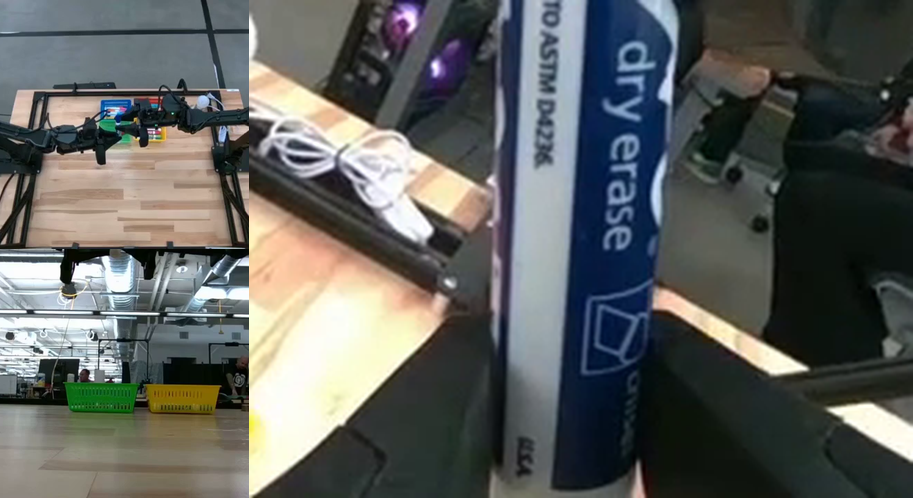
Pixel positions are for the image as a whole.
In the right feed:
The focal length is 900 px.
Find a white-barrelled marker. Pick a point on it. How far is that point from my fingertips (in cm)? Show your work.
Where the fingertips would meet: pixel (570, 359), depth: about 11.0 cm
White-barrelled marker: pixel (579, 167), depth: about 8.6 cm
Ahead = object depth - fingertip depth = 8.6 - 11.0 = -2.4 cm
Right of the fingertips: about -0.1 cm
Down from the fingertips: about -2.2 cm
Total distance = sqrt(ahead^2 + right^2 + down^2) = sqrt((-2.4)^2 + (-0.1)^2 + (-2.2)^2) = 3.3 cm
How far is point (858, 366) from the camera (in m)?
0.590
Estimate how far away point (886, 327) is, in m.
2.158
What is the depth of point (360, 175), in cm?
68.8
